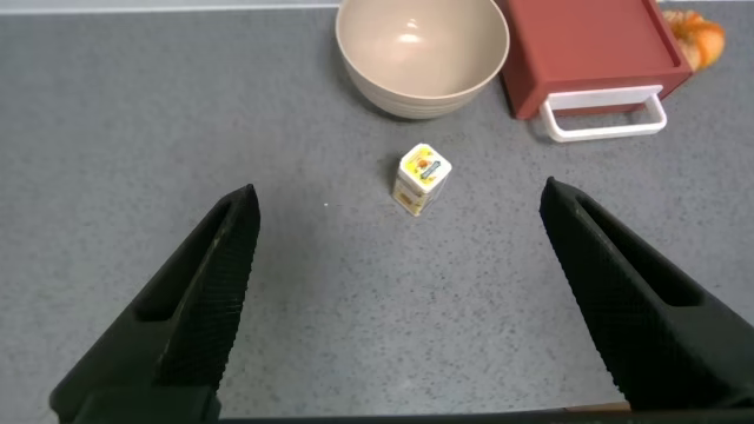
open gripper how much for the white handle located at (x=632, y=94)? 2.4 inches
